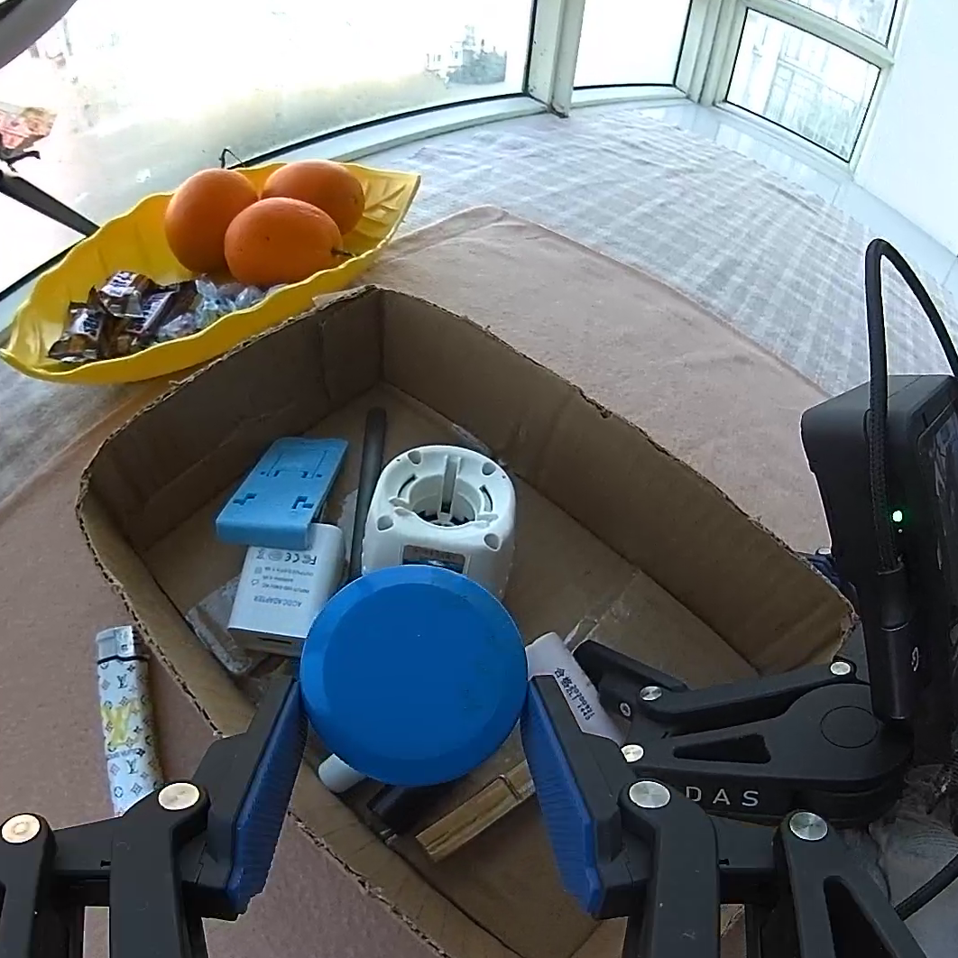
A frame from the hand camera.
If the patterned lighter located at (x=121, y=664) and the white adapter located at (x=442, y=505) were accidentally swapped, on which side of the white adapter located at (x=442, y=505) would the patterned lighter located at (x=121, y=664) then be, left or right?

right

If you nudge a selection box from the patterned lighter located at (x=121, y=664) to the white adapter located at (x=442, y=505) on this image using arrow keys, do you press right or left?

right

